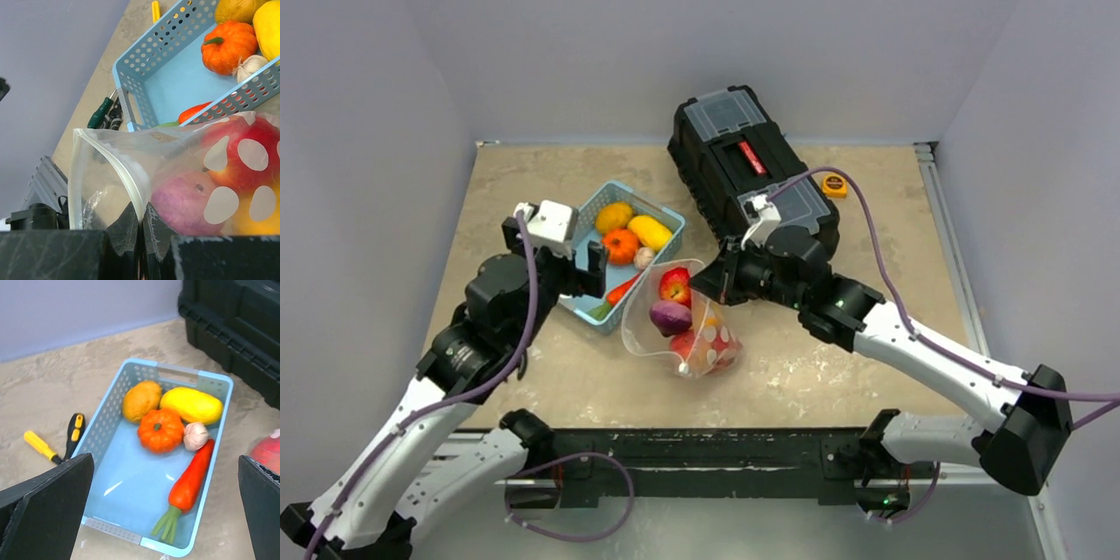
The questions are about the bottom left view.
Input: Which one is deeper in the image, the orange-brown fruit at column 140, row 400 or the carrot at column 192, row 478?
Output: the orange-brown fruit
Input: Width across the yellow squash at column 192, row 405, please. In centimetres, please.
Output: about 6.2 cm
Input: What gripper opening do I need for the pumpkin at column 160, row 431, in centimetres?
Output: about 8.0 cm
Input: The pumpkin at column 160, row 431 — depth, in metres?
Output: about 0.446 m
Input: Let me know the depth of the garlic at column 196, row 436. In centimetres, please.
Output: about 44.7 cm
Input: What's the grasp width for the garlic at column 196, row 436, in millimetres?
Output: about 46 mm
